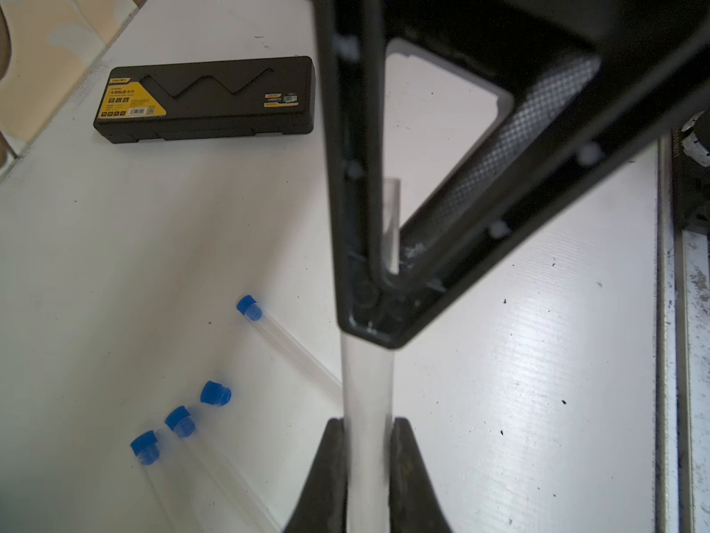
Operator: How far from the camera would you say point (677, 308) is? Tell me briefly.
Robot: From the lens, point (677, 308) is about 254 millimeters away.
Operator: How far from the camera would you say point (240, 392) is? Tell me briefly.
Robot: From the lens, point (240, 392) is about 263 millimeters away.
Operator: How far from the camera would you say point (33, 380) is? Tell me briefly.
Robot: From the lens, point (33, 380) is about 283 millimeters away.
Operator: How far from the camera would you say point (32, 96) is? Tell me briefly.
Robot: From the lens, point (32, 96) is about 395 millimeters away.
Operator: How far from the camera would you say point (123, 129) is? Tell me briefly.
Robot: From the lens, point (123, 129) is about 349 millimeters away.
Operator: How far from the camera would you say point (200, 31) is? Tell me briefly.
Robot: From the lens, point (200, 31) is about 424 millimeters away.
